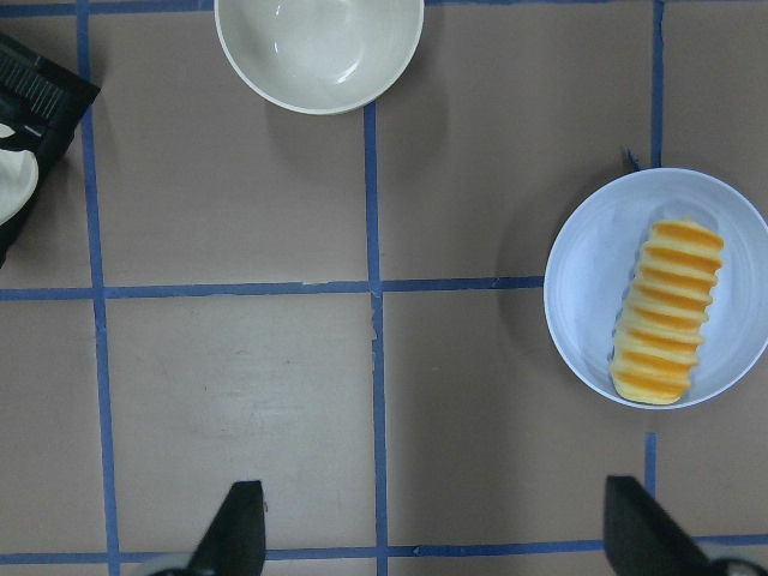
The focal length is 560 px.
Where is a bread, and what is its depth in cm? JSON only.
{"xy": [666, 312], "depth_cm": 44.1}
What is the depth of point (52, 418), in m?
0.490
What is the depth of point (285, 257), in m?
0.481
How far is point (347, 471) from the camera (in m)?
0.495
